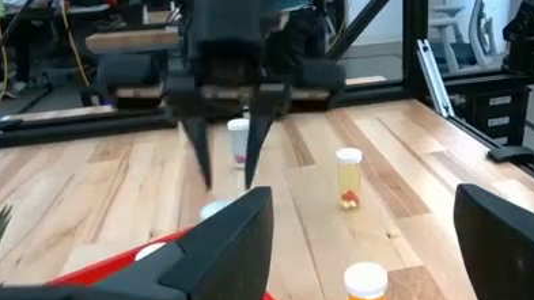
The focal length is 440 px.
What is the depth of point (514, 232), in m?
0.08
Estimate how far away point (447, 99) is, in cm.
78.5
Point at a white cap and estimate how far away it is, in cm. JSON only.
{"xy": [366, 278], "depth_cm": 27.2}
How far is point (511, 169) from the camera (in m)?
0.55
